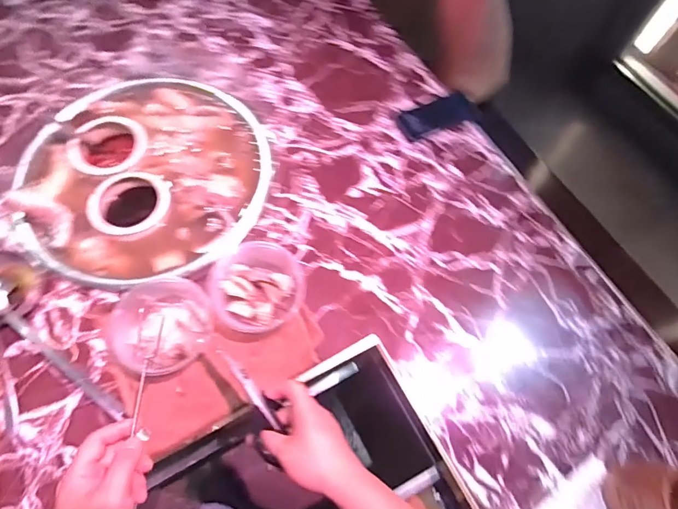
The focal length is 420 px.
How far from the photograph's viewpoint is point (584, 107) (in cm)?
197.9

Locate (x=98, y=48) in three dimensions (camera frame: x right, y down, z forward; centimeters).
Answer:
(-51.1, -43.7, 89.2)

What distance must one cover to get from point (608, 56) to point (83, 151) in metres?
2.030

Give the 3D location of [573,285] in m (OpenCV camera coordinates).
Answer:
(0.388, 0.051, 0.694)

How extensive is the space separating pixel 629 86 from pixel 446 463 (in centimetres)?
189.5

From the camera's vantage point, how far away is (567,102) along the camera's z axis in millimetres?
2033

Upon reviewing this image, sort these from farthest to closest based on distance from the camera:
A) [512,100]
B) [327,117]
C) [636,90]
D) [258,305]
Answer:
[512,100] > [636,90] > [327,117] > [258,305]

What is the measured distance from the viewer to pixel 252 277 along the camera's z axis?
2.121 feet

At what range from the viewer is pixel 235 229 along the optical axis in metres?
0.722

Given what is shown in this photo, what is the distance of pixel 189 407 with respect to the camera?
608 millimetres

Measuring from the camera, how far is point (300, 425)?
0.452m

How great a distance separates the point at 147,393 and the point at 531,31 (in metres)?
2.196

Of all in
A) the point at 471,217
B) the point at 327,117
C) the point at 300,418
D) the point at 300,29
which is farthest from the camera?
the point at 300,29

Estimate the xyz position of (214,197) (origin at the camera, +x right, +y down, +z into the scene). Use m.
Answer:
(-0.219, -0.099, 0.736)

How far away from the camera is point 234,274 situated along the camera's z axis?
0.645m

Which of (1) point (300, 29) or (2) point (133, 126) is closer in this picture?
(2) point (133, 126)

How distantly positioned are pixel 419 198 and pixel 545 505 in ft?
1.617

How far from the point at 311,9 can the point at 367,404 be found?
113.5cm

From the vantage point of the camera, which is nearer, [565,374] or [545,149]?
[565,374]

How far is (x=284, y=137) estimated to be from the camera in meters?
0.795

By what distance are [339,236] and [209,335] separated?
264 mm

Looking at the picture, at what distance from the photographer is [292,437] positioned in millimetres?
447
